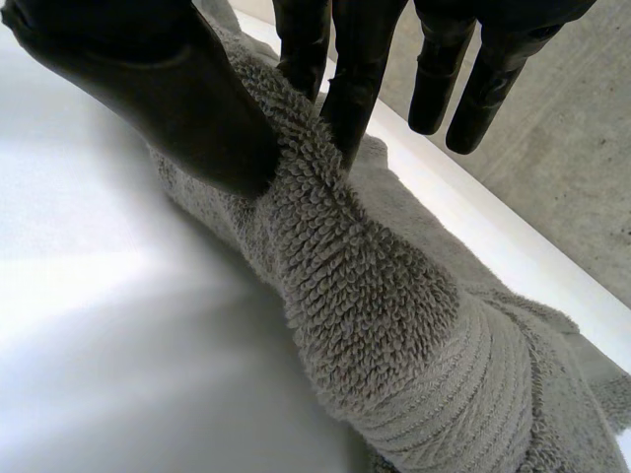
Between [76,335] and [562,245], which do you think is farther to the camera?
[562,245]

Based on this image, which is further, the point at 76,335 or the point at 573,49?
the point at 573,49

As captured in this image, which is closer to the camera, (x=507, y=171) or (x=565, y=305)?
(x=565, y=305)

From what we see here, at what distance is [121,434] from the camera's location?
14.1 centimetres

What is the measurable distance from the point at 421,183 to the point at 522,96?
272 millimetres

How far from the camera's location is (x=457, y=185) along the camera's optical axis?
59.2 centimetres

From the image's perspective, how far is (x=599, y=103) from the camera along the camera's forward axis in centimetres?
55.1

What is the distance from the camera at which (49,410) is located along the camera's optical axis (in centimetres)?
13.8

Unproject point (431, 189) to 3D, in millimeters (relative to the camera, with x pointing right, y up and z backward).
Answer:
(157, 57, -510)

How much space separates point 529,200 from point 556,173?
0.178ft

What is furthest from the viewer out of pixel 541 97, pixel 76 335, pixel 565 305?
pixel 541 97

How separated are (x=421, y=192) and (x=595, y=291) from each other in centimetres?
29.1

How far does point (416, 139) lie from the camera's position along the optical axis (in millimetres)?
685

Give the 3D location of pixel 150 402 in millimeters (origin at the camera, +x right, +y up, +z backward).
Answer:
(-65, -68, -154)

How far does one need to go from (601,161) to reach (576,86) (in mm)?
118

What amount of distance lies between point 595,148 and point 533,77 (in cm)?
14.7

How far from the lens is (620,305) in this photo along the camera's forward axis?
0.53 meters

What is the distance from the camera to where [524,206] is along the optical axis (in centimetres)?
62.8

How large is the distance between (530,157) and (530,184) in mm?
44

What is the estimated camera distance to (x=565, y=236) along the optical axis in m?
0.59

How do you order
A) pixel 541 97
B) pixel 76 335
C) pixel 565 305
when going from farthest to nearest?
1. pixel 541 97
2. pixel 565 305
3. pixel 76 335

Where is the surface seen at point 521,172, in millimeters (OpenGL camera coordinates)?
(340, 98, -628)

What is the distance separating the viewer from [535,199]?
61.5cm
